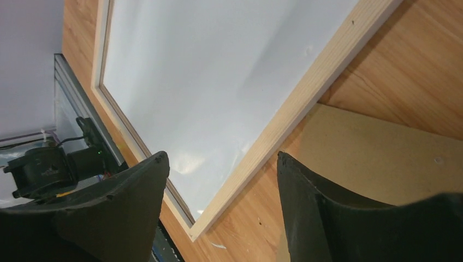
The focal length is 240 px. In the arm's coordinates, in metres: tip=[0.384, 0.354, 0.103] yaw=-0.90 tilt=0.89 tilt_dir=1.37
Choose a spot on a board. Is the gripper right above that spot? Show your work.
Board: pixel (264, 78)
Where the gripper would land: (271, 135)
Gap right in the image ≈ -0.019 m
Gap up in the image ≈ 0.047 m
Image right, in the arm's axes = (cos(yaw), sin(yaw)) = (cos(-0.90), sin(-0.90)) = (0.622, -0.783)
Image up, in the arm's axes = (-sin(yaw), cos(yaw)) = (0.783, 0.622)
Move = gap right × image right + gap up × image up = -0.019 × (0.622, -0.783) + 0.047 × (0.783, 0.622) = (0.025, 0.044) m
Goal = tip + move = (0.384, 0.354) + (0.025, 0.044) = (0.409, 0.398) m
Length of the move = √(0.025² + 0.044²) = 0.051 m
Lined up (within 0.02 m)? 0.051 ≥ 0.02, so no
